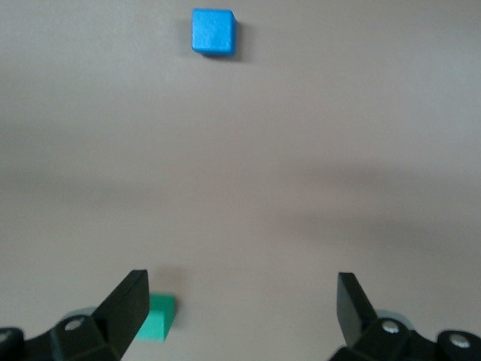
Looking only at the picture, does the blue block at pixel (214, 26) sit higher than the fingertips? yes
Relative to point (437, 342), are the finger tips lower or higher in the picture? higher
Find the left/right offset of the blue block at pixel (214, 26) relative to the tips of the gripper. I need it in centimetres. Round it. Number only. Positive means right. -5
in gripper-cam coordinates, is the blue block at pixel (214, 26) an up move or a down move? up
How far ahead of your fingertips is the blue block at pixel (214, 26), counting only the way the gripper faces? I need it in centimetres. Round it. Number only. 25
